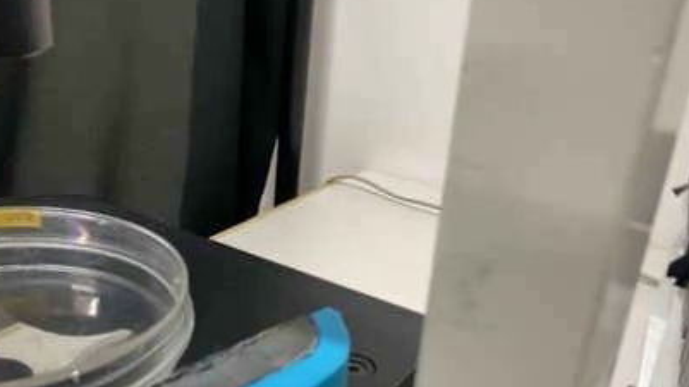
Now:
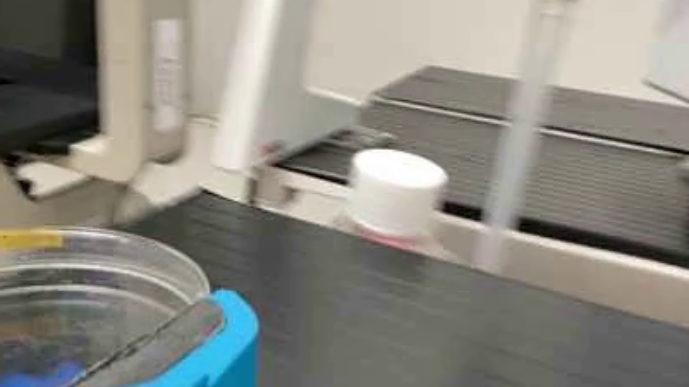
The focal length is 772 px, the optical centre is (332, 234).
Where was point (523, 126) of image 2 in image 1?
out of view
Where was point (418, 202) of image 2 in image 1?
out of view
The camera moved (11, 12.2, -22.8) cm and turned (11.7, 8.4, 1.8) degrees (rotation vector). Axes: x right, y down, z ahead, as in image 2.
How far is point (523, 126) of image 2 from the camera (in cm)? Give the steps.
In image 1: out of view, so can't triangulate
Estimated depth ≈ 34.1 cm
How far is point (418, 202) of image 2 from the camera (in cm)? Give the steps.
In image 1: out of view, so can't triangulate
Estimated depth ≈ 33.1 cm
